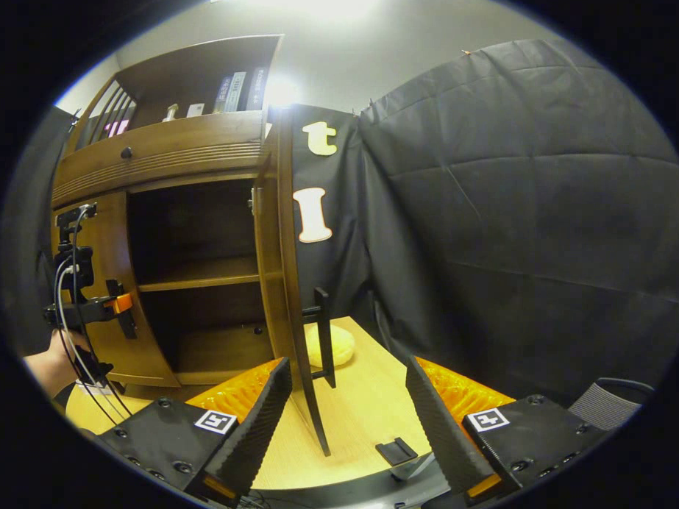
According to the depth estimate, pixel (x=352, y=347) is 606 mm from the camera.
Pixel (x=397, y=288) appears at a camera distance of 1082 mm.
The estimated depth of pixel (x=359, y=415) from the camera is 395 mm.
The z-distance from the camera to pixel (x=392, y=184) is 1084 mm.
